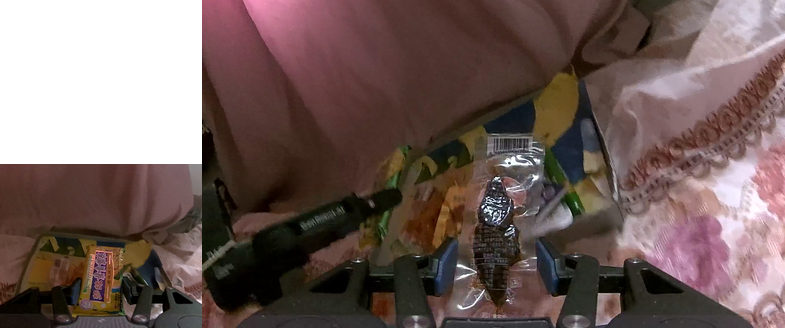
Give me the depth of the pink quilt at 82,179. Tell me briefly. I'd say 445 mm.
Is pixel 92,238 more in the foreground than the shallow cardboard tray at 29,267? Answer yes or no. No.
Please report the distance between the lens and the yellow biscuit packet at 103,281. Tell me briefly. Roughly 137 mm.
How far does the camera sit from pixel 130,189? Tell me briefly. It's about 417 mm away.
Let me know the depth of pixel 66,176. Tell me briefly. About 434 mm from the camera.
